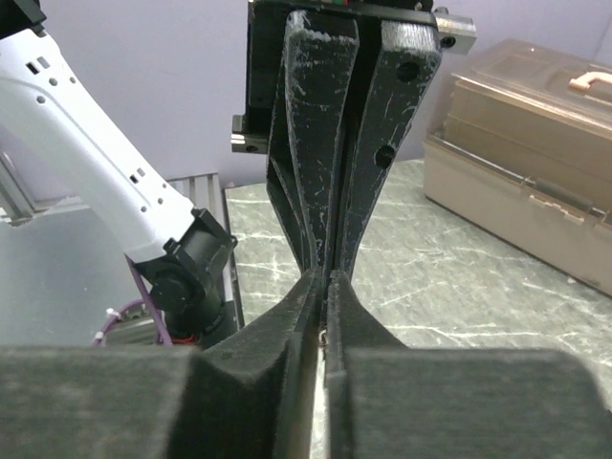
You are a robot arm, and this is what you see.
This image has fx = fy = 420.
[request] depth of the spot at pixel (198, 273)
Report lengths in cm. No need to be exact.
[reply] 40
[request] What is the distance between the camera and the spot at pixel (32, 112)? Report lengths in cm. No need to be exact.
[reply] 32
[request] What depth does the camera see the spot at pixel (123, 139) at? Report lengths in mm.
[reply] 372
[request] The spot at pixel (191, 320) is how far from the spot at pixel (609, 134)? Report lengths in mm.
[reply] 497
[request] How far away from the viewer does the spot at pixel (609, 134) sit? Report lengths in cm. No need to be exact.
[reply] 42
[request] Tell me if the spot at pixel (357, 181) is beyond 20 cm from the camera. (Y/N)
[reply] N
